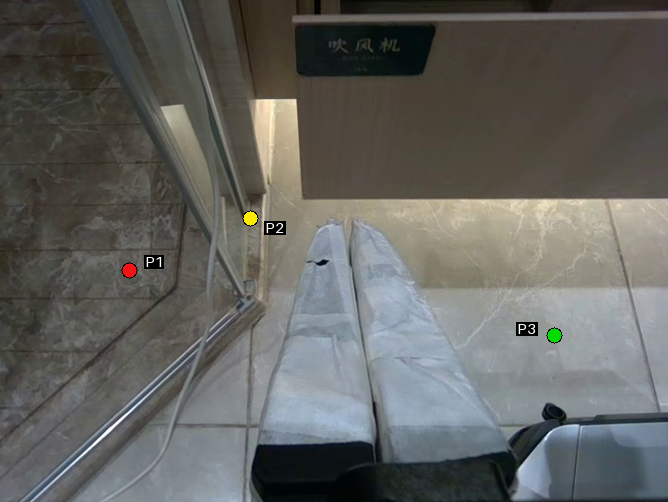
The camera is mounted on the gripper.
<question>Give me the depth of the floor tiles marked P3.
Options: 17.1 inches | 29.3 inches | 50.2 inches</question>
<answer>29.3 inches</answer>
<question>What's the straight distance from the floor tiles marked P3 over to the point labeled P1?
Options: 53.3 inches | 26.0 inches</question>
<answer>26.0 inches</answer>
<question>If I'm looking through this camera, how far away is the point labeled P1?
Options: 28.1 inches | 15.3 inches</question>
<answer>28.1 inches</answer>
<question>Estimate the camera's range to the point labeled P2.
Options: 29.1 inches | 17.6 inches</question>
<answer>29.1 inches</answer>
